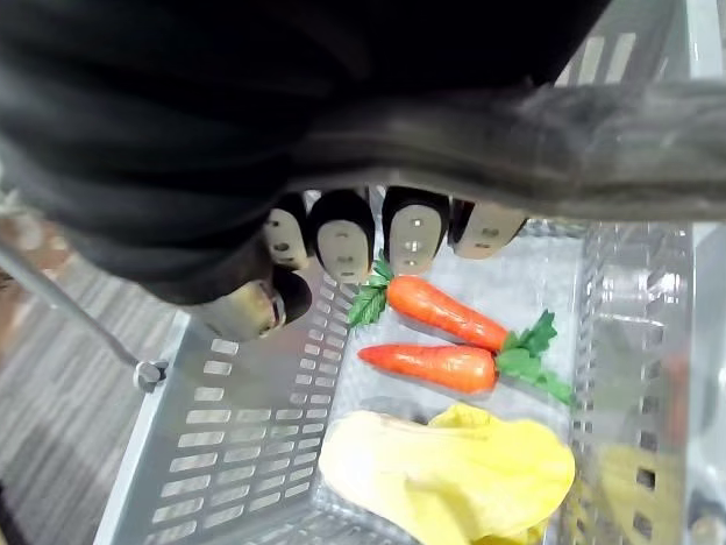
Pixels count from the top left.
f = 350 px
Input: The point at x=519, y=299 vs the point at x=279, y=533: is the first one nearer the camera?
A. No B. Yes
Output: A
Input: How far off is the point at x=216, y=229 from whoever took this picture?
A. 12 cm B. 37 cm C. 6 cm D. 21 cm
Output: C
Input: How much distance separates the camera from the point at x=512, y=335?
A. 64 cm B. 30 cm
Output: B
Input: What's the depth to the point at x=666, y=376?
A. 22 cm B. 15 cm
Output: B
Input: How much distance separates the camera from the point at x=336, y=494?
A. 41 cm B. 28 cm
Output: B
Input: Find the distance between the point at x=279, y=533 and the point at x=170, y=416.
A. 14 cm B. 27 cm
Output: A
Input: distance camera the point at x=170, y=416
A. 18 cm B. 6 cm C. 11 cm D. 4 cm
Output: A
